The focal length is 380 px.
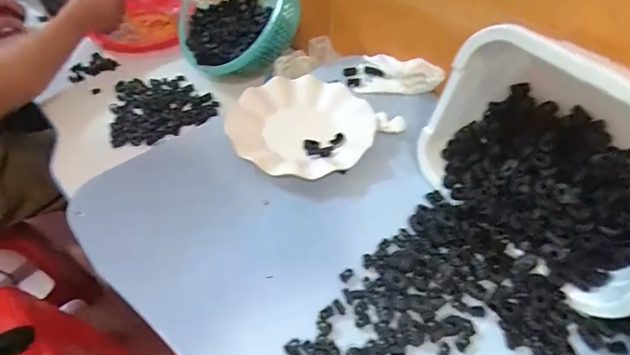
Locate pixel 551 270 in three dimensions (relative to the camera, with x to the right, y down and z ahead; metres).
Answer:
(0.229, 0.090, 0.370)

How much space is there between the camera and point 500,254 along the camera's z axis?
1.277 ft

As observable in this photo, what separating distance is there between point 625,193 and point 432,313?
0.764ft

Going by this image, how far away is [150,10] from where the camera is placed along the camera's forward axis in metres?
0.887

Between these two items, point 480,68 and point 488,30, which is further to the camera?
point 480,68

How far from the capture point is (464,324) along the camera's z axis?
35.1cm

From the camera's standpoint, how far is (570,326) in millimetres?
347

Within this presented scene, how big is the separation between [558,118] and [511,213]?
4.76 inches

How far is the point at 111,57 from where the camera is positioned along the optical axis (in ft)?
2.636

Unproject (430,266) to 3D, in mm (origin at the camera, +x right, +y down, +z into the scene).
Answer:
(116, 90, 386)

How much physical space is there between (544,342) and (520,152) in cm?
19.7

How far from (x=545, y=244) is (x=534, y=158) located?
0.096 metres

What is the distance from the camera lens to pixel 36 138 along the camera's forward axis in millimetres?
752

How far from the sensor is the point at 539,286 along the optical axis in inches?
14.34

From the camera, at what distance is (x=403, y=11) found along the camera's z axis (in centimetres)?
77.3

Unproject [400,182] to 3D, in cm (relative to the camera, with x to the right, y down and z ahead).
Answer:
(10.6, 0.6, 47.0)

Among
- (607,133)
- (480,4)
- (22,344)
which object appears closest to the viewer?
(607,133)

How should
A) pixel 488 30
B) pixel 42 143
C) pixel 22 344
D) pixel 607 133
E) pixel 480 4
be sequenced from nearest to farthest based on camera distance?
1. pixel 488 30
2. pixel 607 133
3. pixel 22 344
4. pixel 42 143
5. pixel 480 4

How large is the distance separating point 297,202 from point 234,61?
0.319 m

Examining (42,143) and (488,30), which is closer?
(488,30)

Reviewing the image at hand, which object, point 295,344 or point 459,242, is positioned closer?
point 295,344

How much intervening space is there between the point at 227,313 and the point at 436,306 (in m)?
0.328

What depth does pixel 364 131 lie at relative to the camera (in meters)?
0.491
